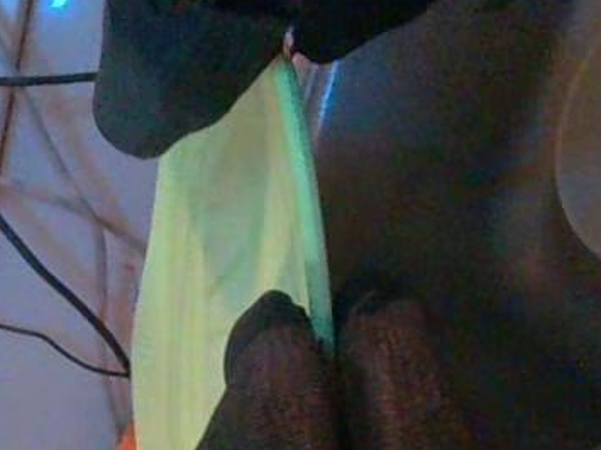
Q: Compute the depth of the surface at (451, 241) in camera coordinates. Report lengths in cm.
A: Roughly 45.9 cm from the viewpoint.
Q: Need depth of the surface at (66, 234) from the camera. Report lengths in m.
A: 0.522 m or so.
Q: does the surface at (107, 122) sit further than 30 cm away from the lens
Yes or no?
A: no
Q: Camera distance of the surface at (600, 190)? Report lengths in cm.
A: It's 38.3 cm away.
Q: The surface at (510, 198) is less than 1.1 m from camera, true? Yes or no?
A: yes
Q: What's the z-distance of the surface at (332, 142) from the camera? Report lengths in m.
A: Somewhere near 0.462 m.
